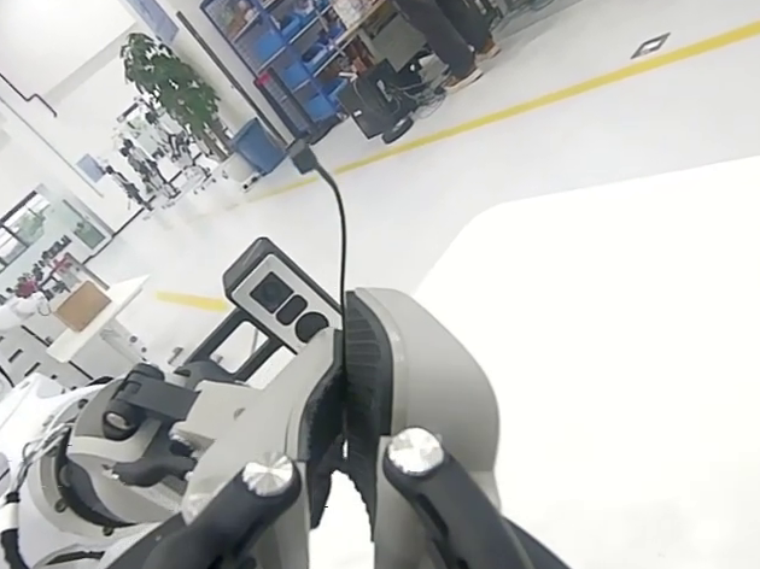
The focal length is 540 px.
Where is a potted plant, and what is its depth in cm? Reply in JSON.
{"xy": [168, 84], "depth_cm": 495.4}
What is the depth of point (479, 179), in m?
2.485
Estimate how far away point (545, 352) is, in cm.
45.6
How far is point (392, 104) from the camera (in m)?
3.809
